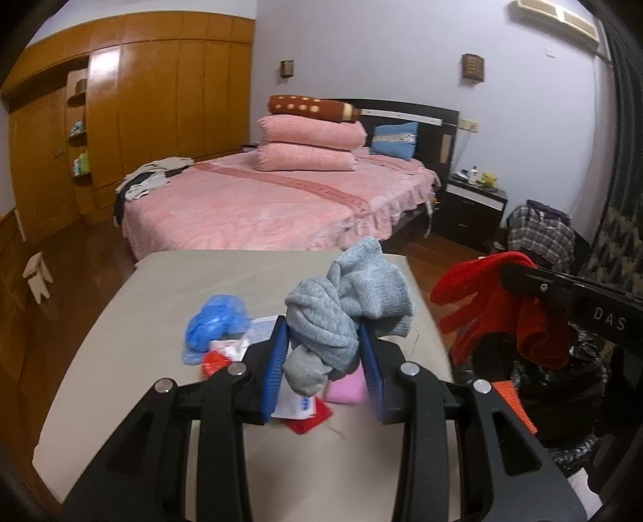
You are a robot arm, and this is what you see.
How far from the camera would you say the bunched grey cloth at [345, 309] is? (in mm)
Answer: 110 millimeters
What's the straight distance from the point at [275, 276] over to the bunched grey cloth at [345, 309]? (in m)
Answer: 0.347 meters
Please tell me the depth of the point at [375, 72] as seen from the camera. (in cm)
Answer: 183.0 centimeters
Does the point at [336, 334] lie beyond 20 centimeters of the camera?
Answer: no
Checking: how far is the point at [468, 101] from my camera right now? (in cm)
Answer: 146.5 centimeters
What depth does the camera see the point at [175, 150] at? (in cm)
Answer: 246.0 centimeters
